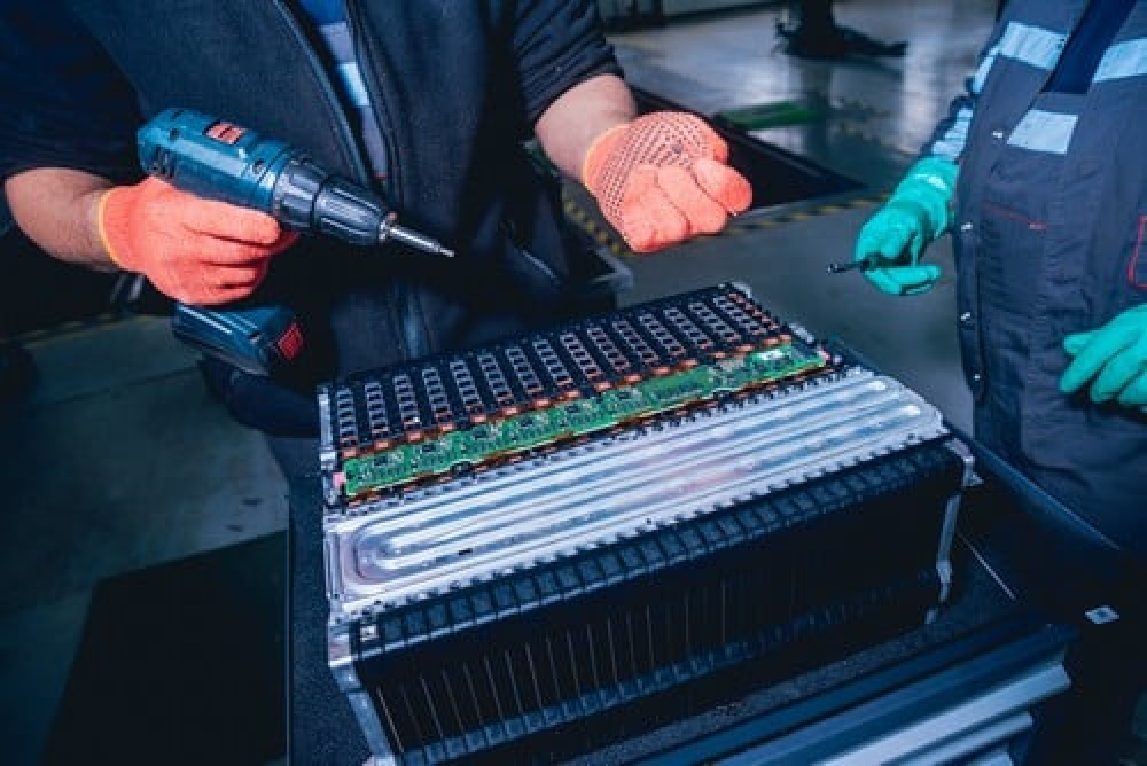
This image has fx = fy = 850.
**The green circuit board — real length? No need to be exact.**
About 310 millimeters.

**Can the hand, opened 90 millimeters, get around the cordless drill?**
No.

**Find the distance between the cordless drill seen at (276, 196) and the green circuit board seen at (572, 420). No need to be exact.**
About 250 millimeters.

